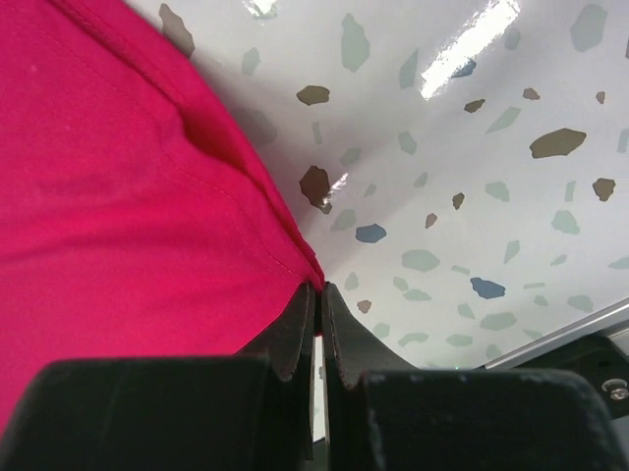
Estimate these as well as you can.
<question>The point at (x=260, y=160) from the point at (x=443, y=150), distance? Give it in cm.</question>
<answer>That's roughly 8.5 cm.</answer>
<question>From the camera's point of view, which is nearer: the point at (x=443, y=150) or the point at (x=151, y=320)?</question>
<answer>Pretty sure it's the point at (x=443, y=150).</answer>
<question>Order the point at (x=371, y=292) and the point at (x=313, y=315) by distance to the camera: which is closest?</question>
<answer>Going with the point at (x=313, y=315).</answer>
<question>Checking: how far is the point at (x=363, y=257) from my camera right now? Give it in cm.</question>
<answer>That's 21.2 cm.</answer>
<question>What depth does the camera see the point at (x=260, y=160) at? Give it in cm.</question>
<answer>It's about 18.6 cm away.</answer>
<question>What's the camera's distance to the point at (x=113, y=61)? Give it in cm.</question>
<answer>Somewhere near 16.6 cm.</answer>
